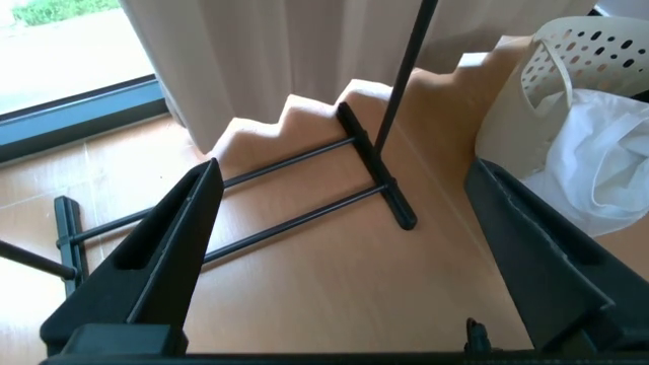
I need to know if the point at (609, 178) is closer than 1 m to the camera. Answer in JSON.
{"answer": true}
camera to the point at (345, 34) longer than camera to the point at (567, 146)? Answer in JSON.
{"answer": true}
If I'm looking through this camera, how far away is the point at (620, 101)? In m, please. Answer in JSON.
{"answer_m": 0.604}
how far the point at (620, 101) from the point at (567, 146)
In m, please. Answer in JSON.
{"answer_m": 0.155}
